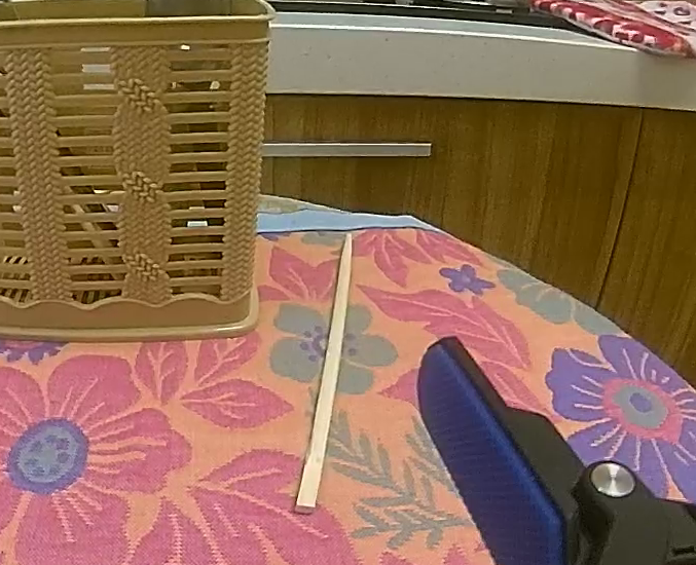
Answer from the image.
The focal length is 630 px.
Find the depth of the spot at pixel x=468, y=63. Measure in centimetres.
46.0 centimetres
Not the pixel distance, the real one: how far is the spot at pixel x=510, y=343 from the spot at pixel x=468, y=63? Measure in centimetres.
24.7 centimetres
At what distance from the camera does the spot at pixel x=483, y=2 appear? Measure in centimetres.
64.1 centimetres
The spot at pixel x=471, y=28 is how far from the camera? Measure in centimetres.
47.7 centimetres
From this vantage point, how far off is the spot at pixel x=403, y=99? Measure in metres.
0.471 metres
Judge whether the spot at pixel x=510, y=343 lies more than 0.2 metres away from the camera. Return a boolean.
True
